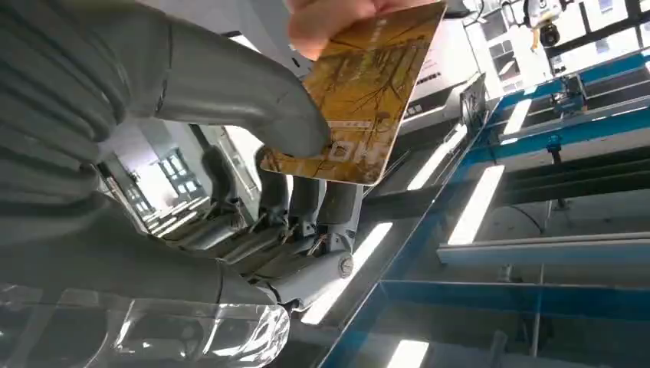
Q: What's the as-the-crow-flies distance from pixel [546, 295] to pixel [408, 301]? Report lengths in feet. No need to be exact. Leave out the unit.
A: 3
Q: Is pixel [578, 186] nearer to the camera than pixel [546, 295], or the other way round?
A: pixel [546, 295]
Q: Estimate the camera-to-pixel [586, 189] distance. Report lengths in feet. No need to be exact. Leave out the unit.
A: 9
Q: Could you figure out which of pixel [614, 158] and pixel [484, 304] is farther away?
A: pixel [614, 158]
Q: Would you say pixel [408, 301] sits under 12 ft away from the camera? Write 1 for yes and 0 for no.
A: 1
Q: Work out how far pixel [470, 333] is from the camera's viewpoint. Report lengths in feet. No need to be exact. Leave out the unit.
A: 7
